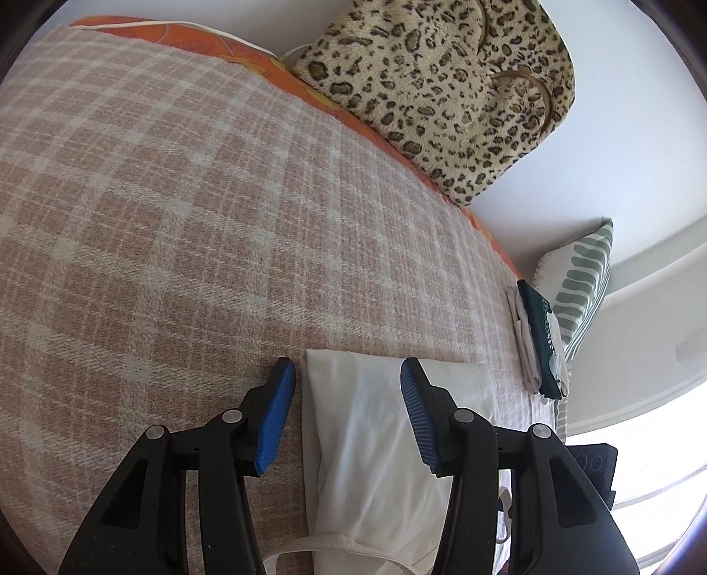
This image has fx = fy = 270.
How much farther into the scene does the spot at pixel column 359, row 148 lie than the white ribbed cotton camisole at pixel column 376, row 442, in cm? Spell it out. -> Thirteen centimetres
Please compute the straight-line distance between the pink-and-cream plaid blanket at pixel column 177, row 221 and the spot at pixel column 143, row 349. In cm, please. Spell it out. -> Six centimetres
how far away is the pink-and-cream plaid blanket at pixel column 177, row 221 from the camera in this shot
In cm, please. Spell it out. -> Eleven centimetres
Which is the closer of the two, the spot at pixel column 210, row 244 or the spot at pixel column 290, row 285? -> The spot at pixel column 210, row 244
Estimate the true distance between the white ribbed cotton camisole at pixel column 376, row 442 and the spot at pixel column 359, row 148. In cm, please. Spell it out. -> Twenty-six centimetres
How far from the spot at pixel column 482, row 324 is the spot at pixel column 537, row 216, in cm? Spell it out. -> Fifty-two centimetres
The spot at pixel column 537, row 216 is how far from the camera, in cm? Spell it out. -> Sixty centimetres
